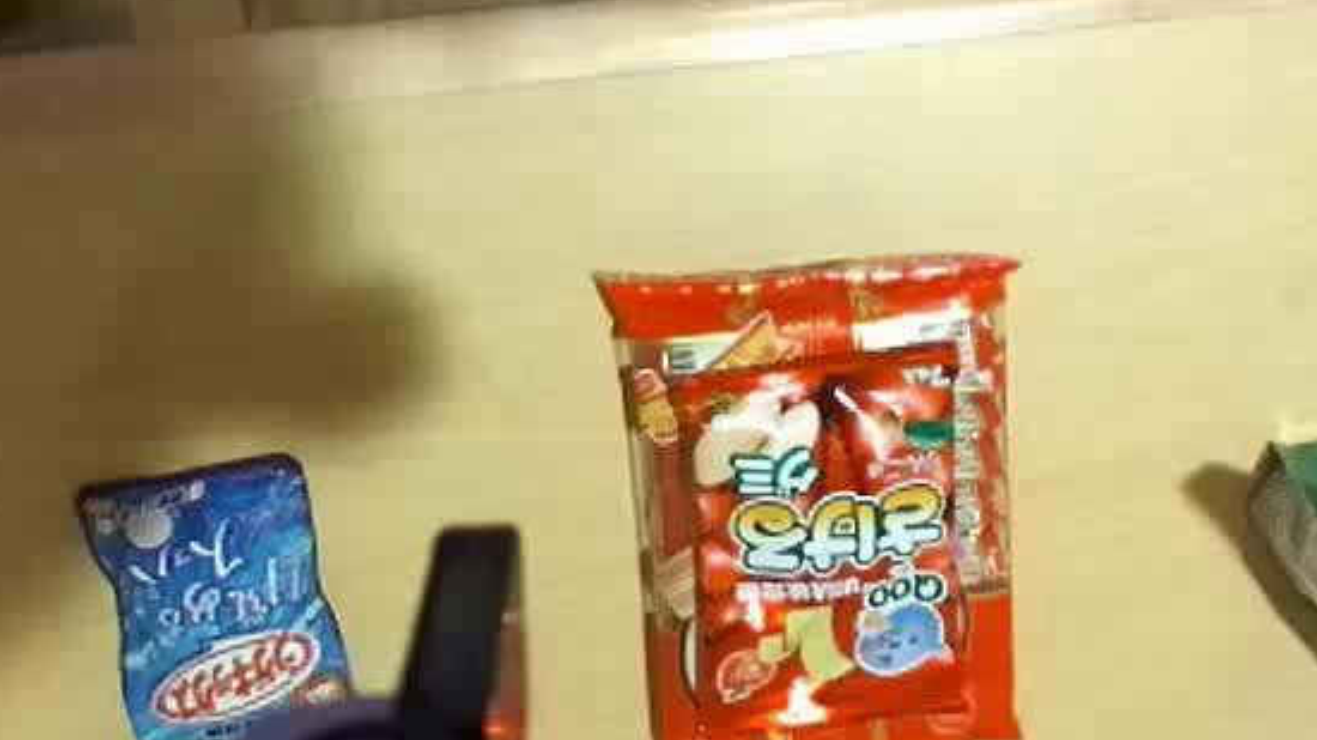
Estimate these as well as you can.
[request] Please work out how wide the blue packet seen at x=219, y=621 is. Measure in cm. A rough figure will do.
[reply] 8 cm
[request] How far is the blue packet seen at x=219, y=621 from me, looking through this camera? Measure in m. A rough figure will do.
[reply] Depth: 0.66 m.
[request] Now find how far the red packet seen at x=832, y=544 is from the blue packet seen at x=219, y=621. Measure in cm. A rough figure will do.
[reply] Estimated: 23 cm.
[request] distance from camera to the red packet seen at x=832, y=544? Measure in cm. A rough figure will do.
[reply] The camera is 65 cm from the red packet seen at x=832, y=544.
